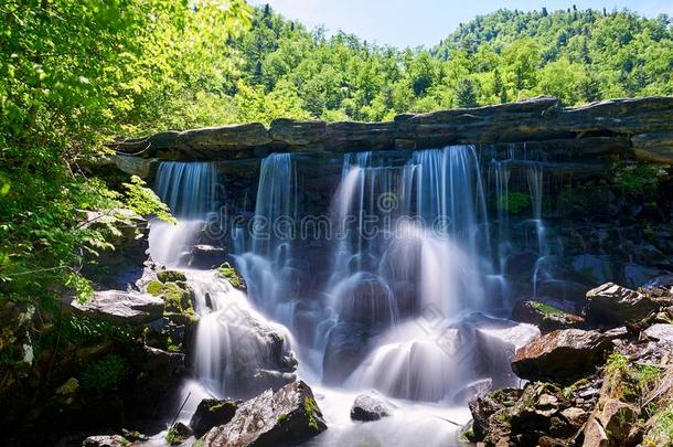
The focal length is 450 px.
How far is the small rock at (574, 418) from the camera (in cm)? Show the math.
Opposite edges: (563, 409), (584, 423)
Real size ~ 34.4 cm
Size in the image = sqrt((584 - 563)**2 + (423 - 409)**2) = 25 px
Distance from the camera = focal length * real size / size in the image = 450 * 34.4 / 25 = 619.2 cm
